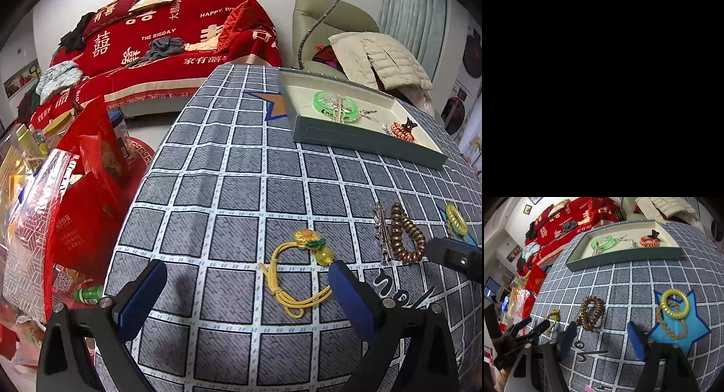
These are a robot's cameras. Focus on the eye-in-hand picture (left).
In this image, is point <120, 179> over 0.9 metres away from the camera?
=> nope
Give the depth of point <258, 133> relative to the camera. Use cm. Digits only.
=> 22.1
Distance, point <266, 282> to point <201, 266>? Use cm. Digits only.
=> 4.6
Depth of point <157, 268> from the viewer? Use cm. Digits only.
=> 9.5
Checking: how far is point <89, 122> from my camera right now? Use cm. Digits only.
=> 29.6
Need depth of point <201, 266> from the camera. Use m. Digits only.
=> 0.127
